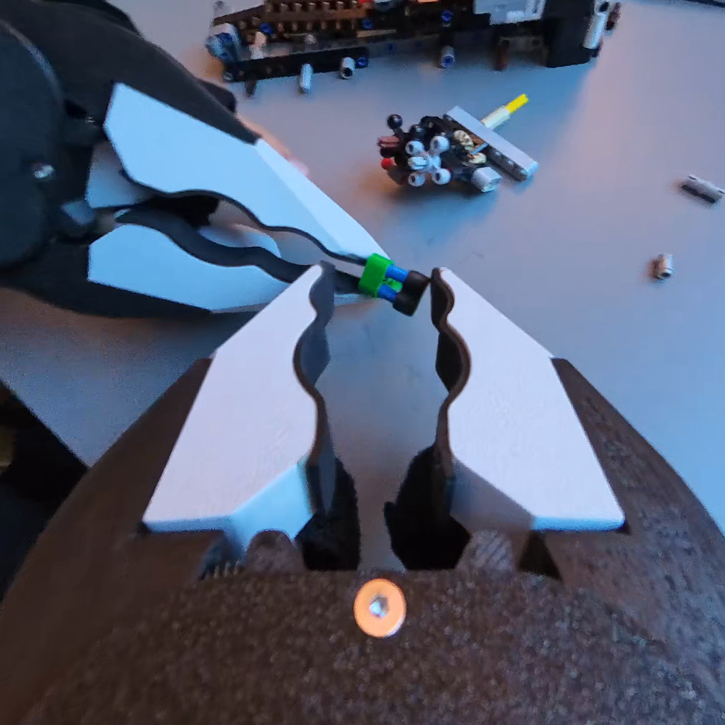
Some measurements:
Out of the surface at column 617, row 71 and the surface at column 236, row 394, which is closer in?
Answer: Looks like the surface at column 236, row 394.
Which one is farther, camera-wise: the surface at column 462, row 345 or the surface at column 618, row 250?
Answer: I'd go with the surface at column 618, row 250.
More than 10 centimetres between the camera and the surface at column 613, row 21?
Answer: Yep
